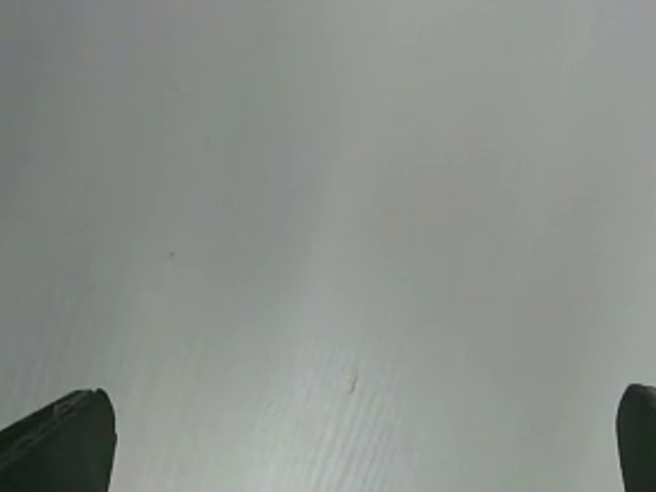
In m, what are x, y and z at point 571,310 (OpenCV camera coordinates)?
(0.103, 0.027, 0.369)

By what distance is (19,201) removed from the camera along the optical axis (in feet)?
0.958

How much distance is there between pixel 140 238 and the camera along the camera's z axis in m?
0.305

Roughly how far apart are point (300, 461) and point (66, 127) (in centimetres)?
14.6

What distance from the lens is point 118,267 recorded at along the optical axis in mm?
303

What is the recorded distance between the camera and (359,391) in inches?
13.19

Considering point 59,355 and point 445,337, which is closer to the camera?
point 59,355

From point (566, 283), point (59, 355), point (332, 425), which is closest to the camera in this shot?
point (59, 355)

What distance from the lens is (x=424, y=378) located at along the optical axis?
13.59 inches

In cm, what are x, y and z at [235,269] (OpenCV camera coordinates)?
(-3.3, 0.9, 31.7)

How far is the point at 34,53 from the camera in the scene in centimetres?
29.4

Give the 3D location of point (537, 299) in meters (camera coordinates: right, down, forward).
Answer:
(0.087, 0.022, 0.363)

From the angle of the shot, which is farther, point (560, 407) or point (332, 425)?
point (560, 407)

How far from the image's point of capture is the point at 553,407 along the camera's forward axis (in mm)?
367

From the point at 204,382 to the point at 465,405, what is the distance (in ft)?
0.354

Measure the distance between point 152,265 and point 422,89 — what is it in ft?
0.405

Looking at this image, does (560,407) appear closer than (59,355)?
No

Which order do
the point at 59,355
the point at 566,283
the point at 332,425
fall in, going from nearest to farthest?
the point at 59,355 → the point at 332,425 → the point at 566,283

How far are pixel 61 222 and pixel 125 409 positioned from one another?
2.65 inches

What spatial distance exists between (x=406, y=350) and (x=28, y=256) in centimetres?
14.3

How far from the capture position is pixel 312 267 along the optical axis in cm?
32.7

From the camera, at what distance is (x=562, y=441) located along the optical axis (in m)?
0.369

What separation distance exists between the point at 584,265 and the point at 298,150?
0.443 feet
